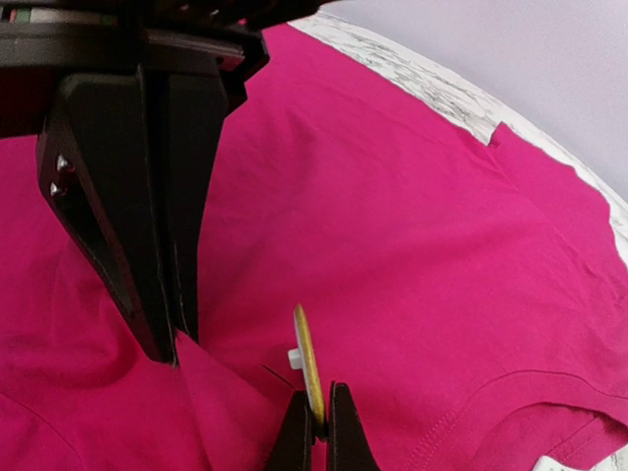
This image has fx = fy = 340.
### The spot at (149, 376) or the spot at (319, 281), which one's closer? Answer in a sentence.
When the spot at (319, 281) and the spot at (149, 376) are compared by distance to the camera, the closer is the spot at (149, 376).

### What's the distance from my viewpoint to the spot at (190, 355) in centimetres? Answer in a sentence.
From where the picture was taken, the spot at (190, 355) is about 9.0cm away.

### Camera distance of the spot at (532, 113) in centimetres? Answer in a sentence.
The camera's distance to the spot at (532, 113) comes out to 42.6cm.

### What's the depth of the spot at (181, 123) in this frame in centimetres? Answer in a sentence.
The spot at (181, 123) appears at a camera distance of 8.1cm.

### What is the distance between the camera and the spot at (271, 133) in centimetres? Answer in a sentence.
The estimated depth of the spot at (271, 133) from the camera is 24.4cm.

